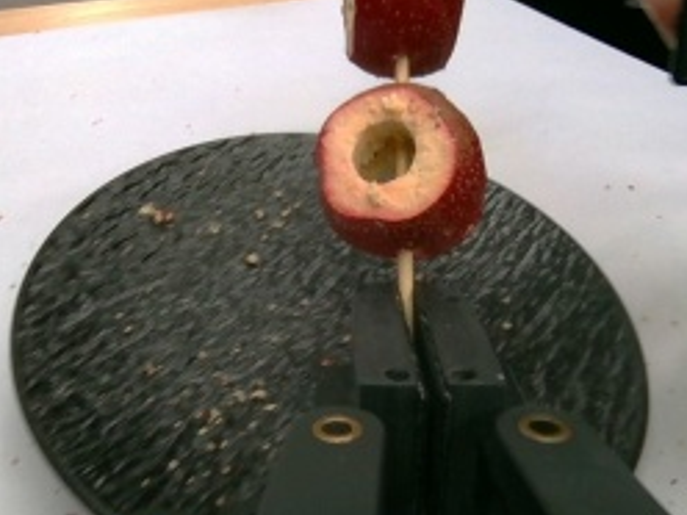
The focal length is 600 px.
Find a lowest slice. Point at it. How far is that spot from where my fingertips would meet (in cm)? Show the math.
Where the fingertips would meet: at (398, 333), depth ≈ 11.2 cm
Lowest slice: at (397, 170), depth ≈ 10.2 cm
Forward = object depth - fingertip depth = 10.2 - 11.2 = -1.0 cm
Right of the fingertips ≈ -0.1 cm
Down from the fingertips ≈ -2.8 cm
Total distance = √(forward² + right² + down²) = √((-1.0)² + (-0.1)² + (-2.8)²) = 3.0 cm
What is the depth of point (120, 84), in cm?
33.8
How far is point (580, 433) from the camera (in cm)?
7.0
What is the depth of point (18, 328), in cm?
17.7
